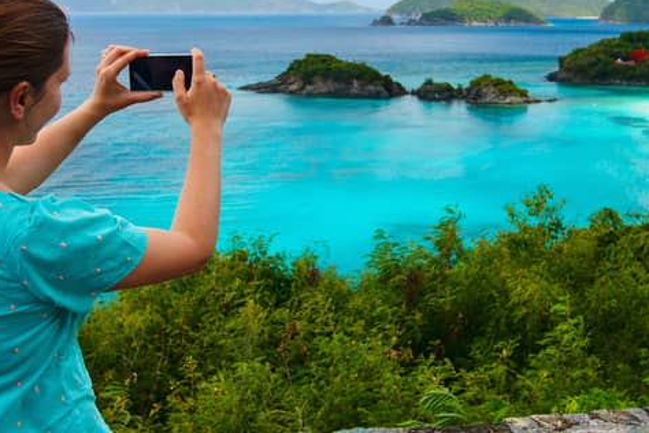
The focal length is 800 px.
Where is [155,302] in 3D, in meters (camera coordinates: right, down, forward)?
(-1.56, 0.78, 7.41)

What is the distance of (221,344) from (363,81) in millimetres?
63400

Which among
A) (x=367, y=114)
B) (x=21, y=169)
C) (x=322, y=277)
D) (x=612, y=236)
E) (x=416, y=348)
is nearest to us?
(x=21, y=169)

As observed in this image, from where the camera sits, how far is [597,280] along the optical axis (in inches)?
355

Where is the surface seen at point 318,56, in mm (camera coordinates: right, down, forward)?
(-569, -14030, 70170)

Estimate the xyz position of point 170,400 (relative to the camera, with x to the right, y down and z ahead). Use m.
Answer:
(-0.98, 1.17, 5.14)

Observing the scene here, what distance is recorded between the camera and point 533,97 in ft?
212

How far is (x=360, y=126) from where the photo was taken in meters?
54.3

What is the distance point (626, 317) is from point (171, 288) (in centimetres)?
432

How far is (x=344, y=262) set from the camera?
962 inches

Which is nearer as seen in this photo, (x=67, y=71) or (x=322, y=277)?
(x=67, y=71)

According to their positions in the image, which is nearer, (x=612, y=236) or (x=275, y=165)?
(x=612, y=236)

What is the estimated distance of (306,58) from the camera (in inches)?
2792

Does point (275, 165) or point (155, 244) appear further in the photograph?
point (275, 165)

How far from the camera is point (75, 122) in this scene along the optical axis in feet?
5.93

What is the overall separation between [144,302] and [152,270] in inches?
247

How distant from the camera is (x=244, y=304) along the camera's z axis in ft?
25.5

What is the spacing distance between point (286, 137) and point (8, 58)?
1904 inches

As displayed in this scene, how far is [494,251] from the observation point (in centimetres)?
1015

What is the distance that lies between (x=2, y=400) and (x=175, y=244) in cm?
38

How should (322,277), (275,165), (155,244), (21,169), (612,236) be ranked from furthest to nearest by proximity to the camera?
(275,165), (612,236), (322,277), (21,169), (155,244)

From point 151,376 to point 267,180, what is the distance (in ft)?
101

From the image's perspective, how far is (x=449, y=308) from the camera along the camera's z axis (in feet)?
26.2
